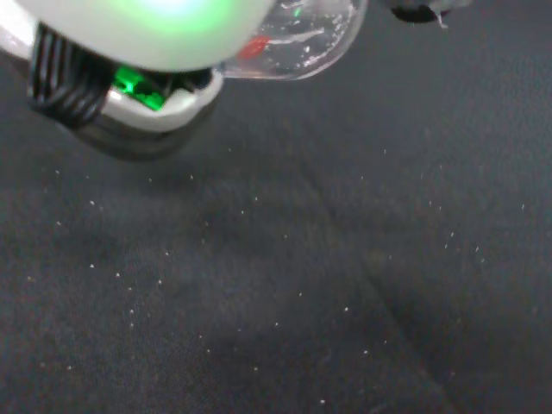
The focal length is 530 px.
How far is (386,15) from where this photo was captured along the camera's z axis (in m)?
0.376

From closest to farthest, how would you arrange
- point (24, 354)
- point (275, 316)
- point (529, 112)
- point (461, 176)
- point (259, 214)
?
1. point (24, 354)
2. point (275, 316)
3. point (259, 214)
4. point (461, 176)
5. point (529, 112)

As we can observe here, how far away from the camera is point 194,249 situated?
15.2 centimetres

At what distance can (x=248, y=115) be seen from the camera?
0.720 feet

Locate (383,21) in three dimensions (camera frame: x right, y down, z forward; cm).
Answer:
(7.2, -12.8, 36.3)

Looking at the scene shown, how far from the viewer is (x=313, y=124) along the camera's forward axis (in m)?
0.227

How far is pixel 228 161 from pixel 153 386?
0.093 metres

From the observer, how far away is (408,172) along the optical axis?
216 mm

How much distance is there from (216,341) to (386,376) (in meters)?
0.044

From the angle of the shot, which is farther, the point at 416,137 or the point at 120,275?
the point at 416,137

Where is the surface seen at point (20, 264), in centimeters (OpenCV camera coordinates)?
(-6.5, 1.4, 13.3)

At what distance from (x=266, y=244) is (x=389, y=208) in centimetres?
5.6

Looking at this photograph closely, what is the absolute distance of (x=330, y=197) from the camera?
189 millimetres

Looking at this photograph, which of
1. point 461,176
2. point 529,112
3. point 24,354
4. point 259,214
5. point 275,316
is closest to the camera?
point 24,354

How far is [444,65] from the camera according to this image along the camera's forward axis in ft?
1.064

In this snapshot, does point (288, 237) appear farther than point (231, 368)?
Yes

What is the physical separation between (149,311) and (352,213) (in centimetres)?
8.2

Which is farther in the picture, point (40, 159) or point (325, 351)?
point (40, 159)

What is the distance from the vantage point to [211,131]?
202 millimetres

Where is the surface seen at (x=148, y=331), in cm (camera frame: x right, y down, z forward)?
(-3.1, 3.0, 12.8)

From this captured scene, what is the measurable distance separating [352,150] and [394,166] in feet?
0.060

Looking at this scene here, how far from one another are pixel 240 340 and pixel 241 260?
0.028m

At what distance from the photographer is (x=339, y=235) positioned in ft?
0.570
